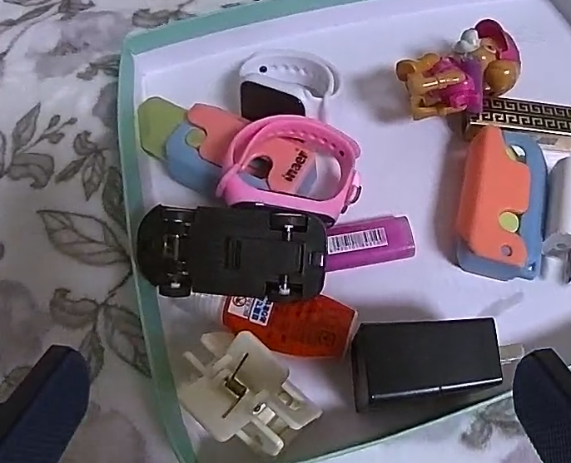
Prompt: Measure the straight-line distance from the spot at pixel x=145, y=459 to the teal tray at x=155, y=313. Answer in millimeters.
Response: 64mm

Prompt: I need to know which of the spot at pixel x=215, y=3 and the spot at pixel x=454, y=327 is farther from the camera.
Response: the spot at pixel x=215, y=3

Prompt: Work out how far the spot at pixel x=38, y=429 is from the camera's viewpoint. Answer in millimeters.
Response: 84mm

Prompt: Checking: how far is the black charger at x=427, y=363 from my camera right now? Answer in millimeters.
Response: 168mm

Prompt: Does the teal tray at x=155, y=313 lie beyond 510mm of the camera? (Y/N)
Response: N

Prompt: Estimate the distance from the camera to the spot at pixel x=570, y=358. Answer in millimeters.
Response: 199mm

